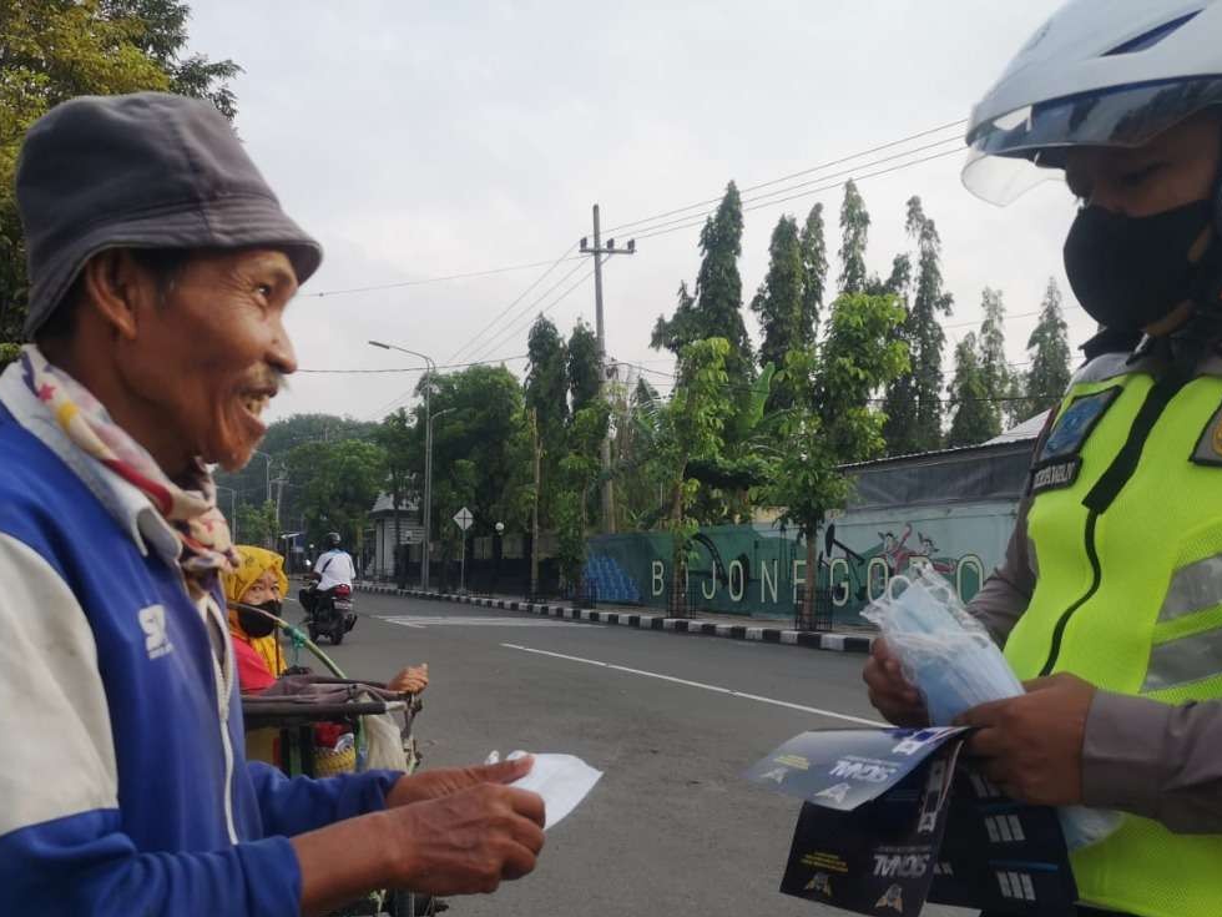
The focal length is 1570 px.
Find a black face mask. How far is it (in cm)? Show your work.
Location: (1134, 263)
Edges: (1074, 291), (1212, 220)
Apparent size = sqrt((1212 - 1074)^2 + (291 - 220)^2) = 155 px
Real size ≈ 13.5 cm
Depth = focal length * real size / apparent size = 1570 * 13.5 / 155 = 136.7 cm
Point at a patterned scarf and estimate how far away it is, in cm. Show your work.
Location: (135, 467)
Edges: (21, 354), (236, 565)
Apparent size = sqrt((236 - 21)^2 + (565 - 354)^2) = 301 px
Real size ≈ 22.4 cm
Depth = focal length * real size / apparent size = 1570 * 22.4 / 301 = 116.8 cm
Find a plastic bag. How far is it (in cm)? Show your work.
Location: (958, 668)
Edges: (892, 579), (1096, 840)
Apparent size = sqrt((1096 - 892)^2 + (840 - 579)^2) = 331 px
Real size ≈ 27.9 cm
Depth = focal length * real size / apparent size = 1570 * 27.9 / 331 = 132.3 cm
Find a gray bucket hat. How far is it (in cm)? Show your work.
Location: (140, 190)
Edges: (15, 190), (271, 190)
Apparent size = 271 - 15 = 256 px
Real size ≈ 19.2 cm
Depth = focal length * real size / apparent size = 1570 * 19.2 / 256 = 117.8 cm
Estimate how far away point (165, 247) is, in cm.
117.6
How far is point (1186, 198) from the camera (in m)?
1.316
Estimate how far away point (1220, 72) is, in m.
1.263
